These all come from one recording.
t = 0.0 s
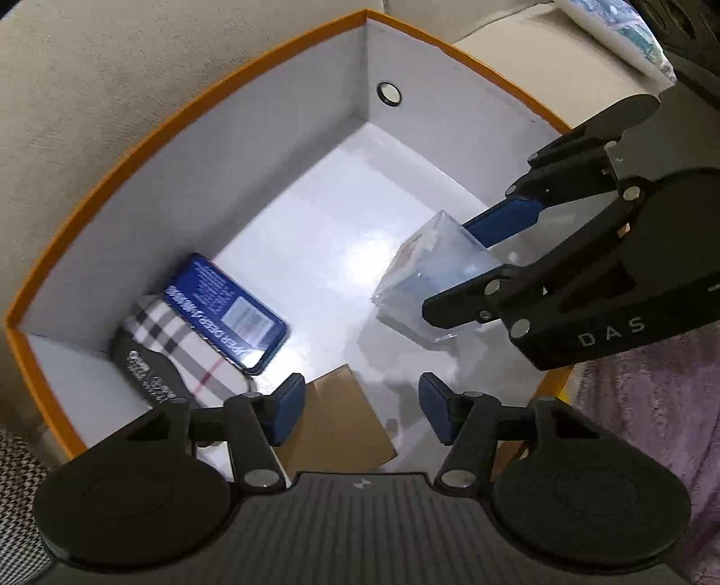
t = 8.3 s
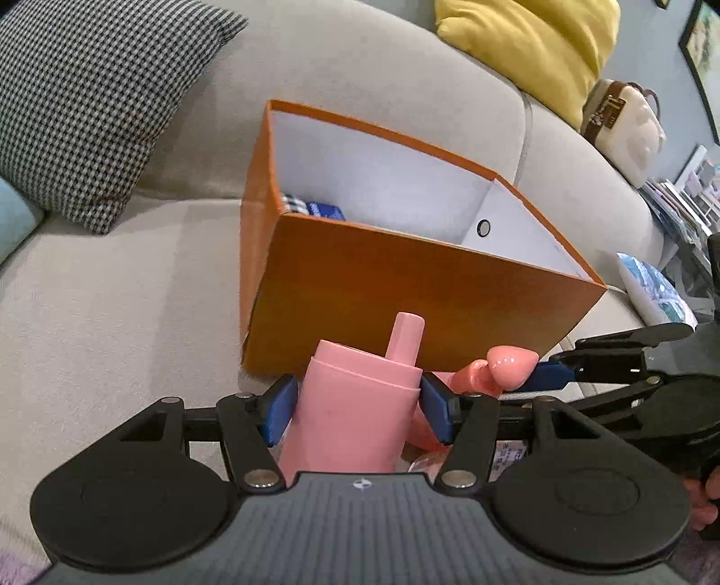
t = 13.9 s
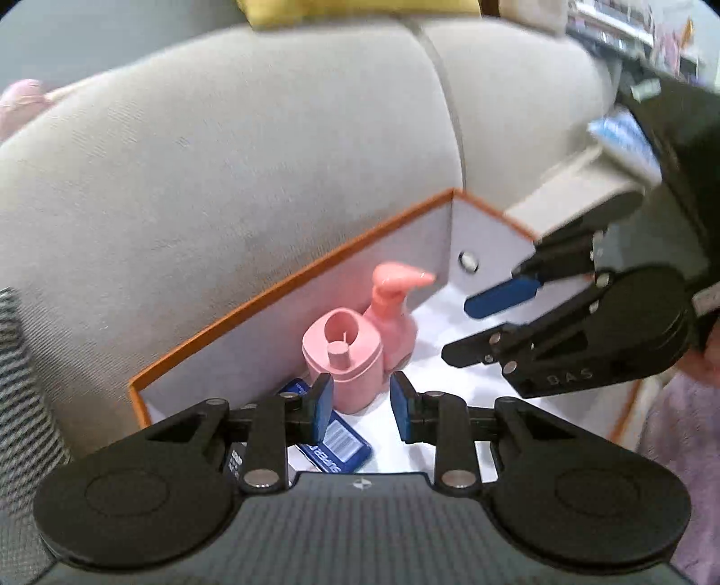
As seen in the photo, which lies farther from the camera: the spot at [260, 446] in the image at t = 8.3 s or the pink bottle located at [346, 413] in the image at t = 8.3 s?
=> The pink bottle located at [346, 413] in the image at t = 8.3 s.
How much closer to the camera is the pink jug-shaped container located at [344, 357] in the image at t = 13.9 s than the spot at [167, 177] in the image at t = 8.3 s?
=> 9 cm.
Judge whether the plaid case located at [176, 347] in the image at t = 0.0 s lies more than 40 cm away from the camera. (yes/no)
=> No.
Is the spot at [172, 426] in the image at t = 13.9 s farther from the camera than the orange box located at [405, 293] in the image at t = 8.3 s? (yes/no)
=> No.
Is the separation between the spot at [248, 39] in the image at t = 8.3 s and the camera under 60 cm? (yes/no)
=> Yes.
